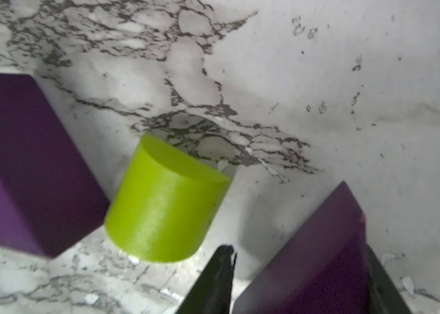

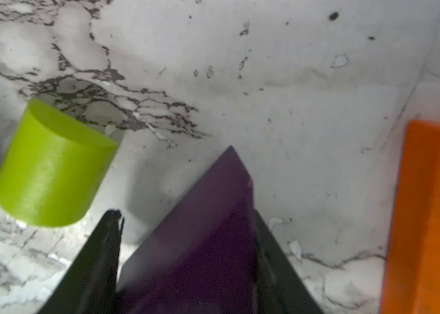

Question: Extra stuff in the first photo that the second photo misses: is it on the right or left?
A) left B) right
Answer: A)

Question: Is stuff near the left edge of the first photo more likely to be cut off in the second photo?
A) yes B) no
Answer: A)

